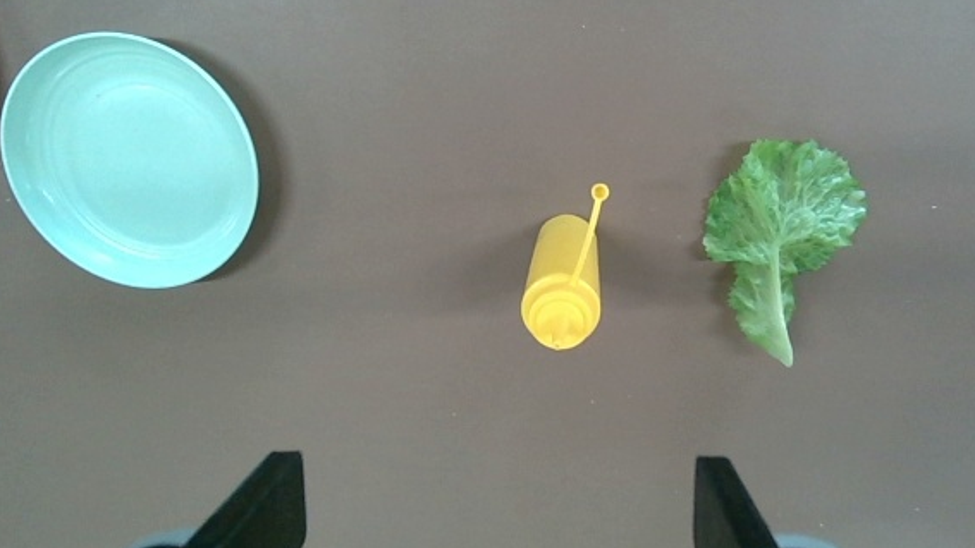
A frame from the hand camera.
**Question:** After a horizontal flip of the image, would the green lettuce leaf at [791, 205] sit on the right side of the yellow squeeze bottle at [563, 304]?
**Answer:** no

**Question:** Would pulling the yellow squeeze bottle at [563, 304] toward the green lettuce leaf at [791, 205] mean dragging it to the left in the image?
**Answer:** no

